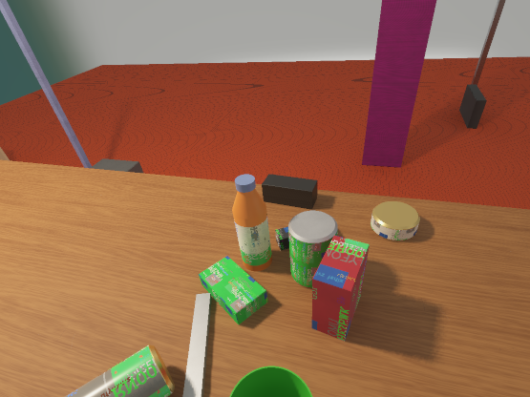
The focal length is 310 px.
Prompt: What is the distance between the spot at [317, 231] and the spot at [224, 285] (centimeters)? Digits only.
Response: 17.0

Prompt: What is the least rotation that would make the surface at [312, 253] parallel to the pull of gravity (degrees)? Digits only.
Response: 0

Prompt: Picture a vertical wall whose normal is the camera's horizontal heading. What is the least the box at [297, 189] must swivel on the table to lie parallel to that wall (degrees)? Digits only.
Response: 22

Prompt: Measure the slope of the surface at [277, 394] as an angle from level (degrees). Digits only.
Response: 81

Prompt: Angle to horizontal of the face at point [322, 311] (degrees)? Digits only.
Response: 90

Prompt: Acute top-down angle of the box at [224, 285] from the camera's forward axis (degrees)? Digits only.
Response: 37

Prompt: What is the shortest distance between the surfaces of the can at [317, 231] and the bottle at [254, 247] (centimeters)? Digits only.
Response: 3.9

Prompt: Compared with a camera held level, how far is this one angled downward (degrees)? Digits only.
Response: 35

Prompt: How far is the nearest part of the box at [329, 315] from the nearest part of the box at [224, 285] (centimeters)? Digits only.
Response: 8.0

